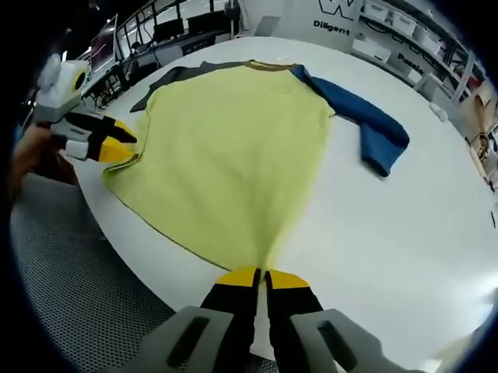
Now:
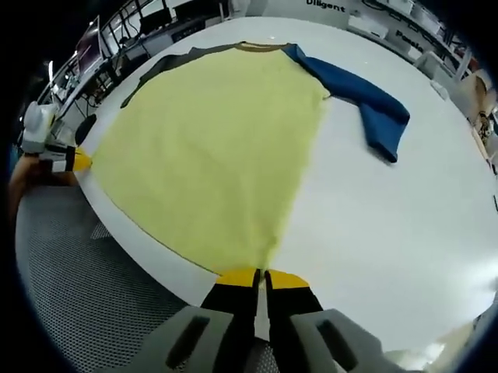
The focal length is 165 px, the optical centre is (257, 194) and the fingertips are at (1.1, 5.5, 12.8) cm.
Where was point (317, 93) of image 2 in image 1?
[323, 111]
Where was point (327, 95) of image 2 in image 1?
[332, 114]
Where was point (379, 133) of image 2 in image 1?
[377, 152]
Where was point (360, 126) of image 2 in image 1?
[360, 144]
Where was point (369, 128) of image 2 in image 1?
[369, 147]
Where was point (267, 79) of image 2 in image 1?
[274, 97]
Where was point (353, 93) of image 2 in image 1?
[356, 114]
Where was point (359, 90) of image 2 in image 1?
[362, 111]
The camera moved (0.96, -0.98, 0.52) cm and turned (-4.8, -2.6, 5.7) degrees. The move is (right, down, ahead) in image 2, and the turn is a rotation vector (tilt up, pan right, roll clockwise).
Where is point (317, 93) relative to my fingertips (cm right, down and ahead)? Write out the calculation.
In image 1: (323, 111)
Lens distortion: too large to triangulate
Depth ≈ 20.1 cm
Right of the camera ≈ 8.9 cm
Down from the camera ≈ -15.2 cm
Offset = (right, down, depth) - fingertips = (8.9, -15.2, 20.1) - (1.1, 5.5, 12.8) = (7.8, -20.7, 7.3) cm
Between the fingers? no
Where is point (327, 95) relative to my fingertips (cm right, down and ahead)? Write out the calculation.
In image 1: (332, 114)
Lens distortion: too large to triangulate
Depth ≈ 20.2 cm
Right of the camera ≈ 10.7 cm
Down from the camera ≈ -15.1 cm
Offset = (right, down, depth) - fingertips = (10.7, -15.1, 20.2) - (1.1, 5.5, 12.8) = (9.6, -20.6, 7.4) cm
Between the fingers? no
